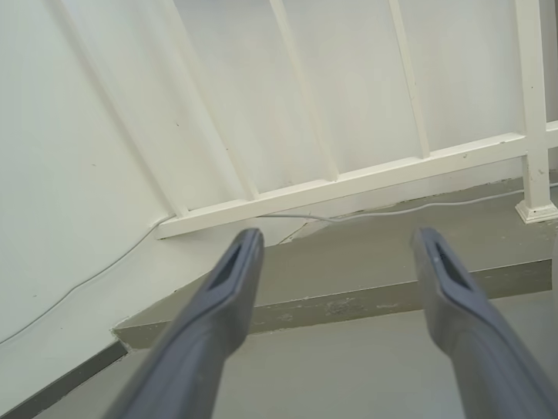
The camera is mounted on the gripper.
### What margin of depth does the spot at pixel <222, 221> have over the spot at pixel <520, 395>, in m? Reply in plain English.
The depth gap between the spot at pixel <520, 395> and the farther spot at pixel <222, 221> is 0.834 m.

### Would you say the spot at pixel <287, 366> is behind the spot at pixel <93, 127>, depth-wise, from the camera's view?
No.

### Estimate the distance between the camera and the spot at pixel <554, 62>. Answer in m. Reply in plain English.
The spot at pixel <554, 62> sits 0.783 m from the camera.

### Pick the nearer of the spot at pixel <160, 394> and the spot at pixel <319, 78>. Reply in plain English.
From the camera's viewpoint, the closer of the spot at pixel <160, 394> and the spot at pixel <319, 78> is the spot at pixel <160, 394>.

### Report the point-to-point distance between the spot at pixel <319, 78> and the spot at pixel <554, 62>. Answer in m. Reply in plain English.
Taking depth into account, the spot at pixel <319, 78> and the spot at pixel <554, 62> are 0.546 m apart.

### how far between the spot at pixel <160, 394> and the spot at pixel <222, 221>
Answer in m. Reply in plain English.
From the spot at pixel <160, 394> to the spot at pixel <222, 221> it is 0.834 m.

### Estimate the real-world distance between the spot at pixel <287, 366> and the spot at pixel <93, 127>. Answer in m. Reply in plain English.
The actual distance between the spot at pixel <287, 366> and the spot at pixel <93, 127> is close to 0.640 m.

